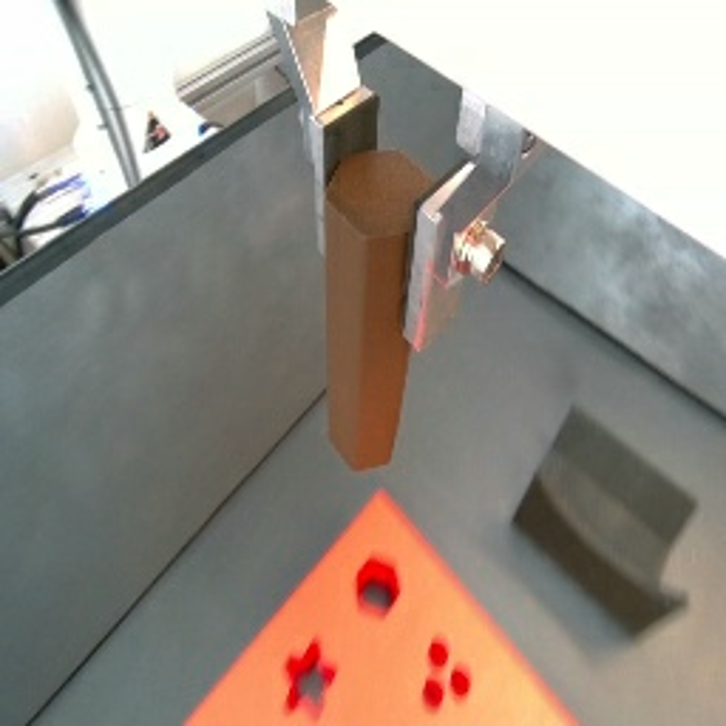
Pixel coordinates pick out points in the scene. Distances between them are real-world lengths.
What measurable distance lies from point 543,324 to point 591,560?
23.7 cm

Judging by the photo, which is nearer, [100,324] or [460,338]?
[100,324]

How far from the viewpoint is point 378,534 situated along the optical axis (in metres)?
0.363

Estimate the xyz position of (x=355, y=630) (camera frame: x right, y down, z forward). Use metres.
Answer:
(0.001, 0.148, 0.329)

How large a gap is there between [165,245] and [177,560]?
0.703 ft

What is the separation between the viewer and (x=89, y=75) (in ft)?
1.505

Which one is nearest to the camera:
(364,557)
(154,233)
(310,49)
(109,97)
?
(310,49)

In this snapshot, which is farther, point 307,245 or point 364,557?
point 307,245

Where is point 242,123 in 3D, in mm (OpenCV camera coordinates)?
(-115, -187, 454)

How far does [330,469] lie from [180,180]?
0.252 meters

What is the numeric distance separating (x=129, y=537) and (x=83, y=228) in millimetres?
198

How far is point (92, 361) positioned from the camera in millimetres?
362

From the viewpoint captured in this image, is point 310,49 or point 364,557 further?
point 364,557

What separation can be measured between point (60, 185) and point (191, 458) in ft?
1.252

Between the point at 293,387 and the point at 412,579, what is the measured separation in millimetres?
193

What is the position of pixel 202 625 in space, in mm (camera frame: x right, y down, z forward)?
(-130, 167, 378)

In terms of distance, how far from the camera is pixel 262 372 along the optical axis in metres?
0.443

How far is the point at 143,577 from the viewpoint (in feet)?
1.259

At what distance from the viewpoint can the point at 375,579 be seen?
1.238 ft

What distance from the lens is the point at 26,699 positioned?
1.115ft

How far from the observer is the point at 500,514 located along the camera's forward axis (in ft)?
1.387

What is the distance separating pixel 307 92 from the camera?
0.396 ft

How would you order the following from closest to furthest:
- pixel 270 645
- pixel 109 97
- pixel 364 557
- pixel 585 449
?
1. pixel 270 645
2. pixel 364 557
3. pixel 585 449
4. pixel 109 97
